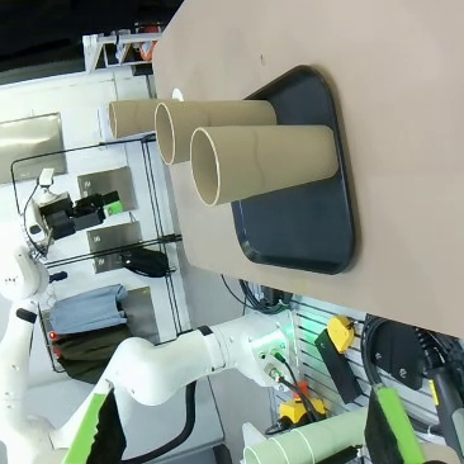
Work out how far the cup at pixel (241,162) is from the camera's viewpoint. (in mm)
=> around 458 millimetres
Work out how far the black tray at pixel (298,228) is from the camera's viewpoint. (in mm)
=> around 647 millimetres
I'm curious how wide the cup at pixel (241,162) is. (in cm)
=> around 7.0 centimetres
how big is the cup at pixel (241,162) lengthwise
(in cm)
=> around 16.7 centimetres
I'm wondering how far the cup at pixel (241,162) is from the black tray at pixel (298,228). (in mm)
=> around 213 millimetres
